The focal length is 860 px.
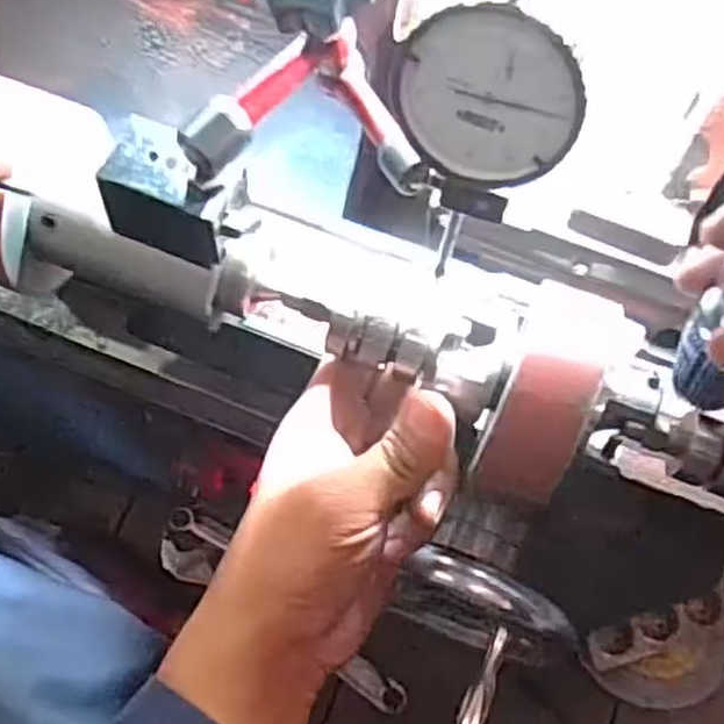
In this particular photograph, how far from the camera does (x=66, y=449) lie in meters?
0.92

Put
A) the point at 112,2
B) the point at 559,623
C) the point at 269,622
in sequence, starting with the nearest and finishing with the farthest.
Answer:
1. the point at 269,622
2. the point at 559,623
3. the point at 112,2

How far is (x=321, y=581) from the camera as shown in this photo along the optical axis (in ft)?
1.01

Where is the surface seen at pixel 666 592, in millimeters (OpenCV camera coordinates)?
(287, 217, 807)

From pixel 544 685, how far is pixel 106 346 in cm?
56.0

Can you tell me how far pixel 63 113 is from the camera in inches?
14.93

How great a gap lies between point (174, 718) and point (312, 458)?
109 millimetres

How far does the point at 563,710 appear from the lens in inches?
32.68

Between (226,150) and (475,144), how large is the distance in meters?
0.08

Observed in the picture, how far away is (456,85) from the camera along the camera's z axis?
25.2 centimetres

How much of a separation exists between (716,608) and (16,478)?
2.377ft

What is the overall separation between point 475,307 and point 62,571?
26.3cm

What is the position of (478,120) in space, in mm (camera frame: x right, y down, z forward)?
(34, -71, 257)

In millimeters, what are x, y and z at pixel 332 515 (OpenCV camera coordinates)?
(-10, 54, 303)

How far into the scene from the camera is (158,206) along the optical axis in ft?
1.01

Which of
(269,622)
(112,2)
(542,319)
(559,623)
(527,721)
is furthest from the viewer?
(527,721)

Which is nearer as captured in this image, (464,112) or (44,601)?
(464,112)

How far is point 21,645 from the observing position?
35.4 cm

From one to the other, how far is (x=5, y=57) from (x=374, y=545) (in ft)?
1.33

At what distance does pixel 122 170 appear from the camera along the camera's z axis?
0.30m

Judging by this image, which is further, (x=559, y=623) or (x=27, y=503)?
(x=27, y=503)

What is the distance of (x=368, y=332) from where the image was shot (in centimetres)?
33.4

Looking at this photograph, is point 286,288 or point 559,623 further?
point 559,623
